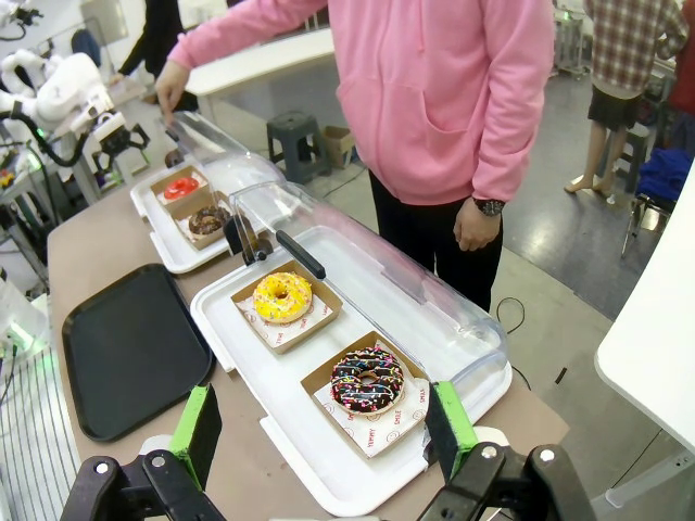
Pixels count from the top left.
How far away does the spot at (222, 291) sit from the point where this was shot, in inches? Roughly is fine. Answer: 27 inches.
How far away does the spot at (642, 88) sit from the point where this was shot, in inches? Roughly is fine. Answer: 46 inches.
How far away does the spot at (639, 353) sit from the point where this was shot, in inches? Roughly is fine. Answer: 18 inches.
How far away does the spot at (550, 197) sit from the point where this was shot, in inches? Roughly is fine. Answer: 80 inches.
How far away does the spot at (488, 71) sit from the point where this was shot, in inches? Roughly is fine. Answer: 20 inches.
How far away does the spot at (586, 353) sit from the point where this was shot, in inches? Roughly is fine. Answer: 53 inches.
